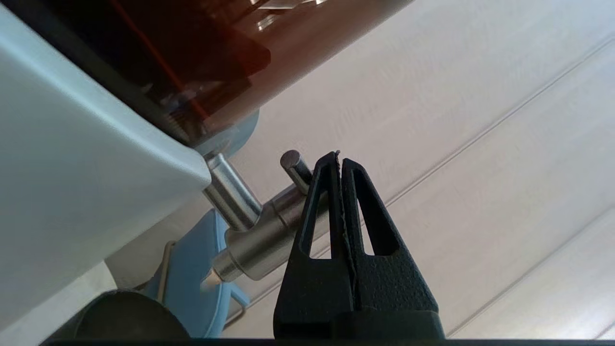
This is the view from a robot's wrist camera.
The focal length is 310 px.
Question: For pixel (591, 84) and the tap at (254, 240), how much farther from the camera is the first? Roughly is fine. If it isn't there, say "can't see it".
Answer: About 81 centimetres further away.

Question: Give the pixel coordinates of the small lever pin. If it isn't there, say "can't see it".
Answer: (294, 168)

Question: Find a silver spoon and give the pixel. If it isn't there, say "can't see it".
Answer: can't see it

